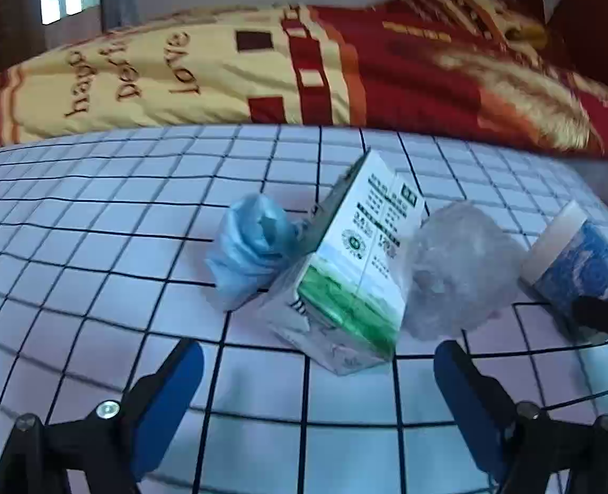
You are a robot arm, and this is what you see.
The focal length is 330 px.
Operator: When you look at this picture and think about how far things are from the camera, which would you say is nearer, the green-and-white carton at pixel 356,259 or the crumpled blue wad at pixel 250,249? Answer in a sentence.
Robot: That's the green-and-white carton.
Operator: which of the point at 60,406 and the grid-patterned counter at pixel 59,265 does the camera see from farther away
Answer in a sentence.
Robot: My answer is the grid-patterned counter at pixel 59,265.
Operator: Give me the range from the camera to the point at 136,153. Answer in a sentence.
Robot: I'd say 309mm.
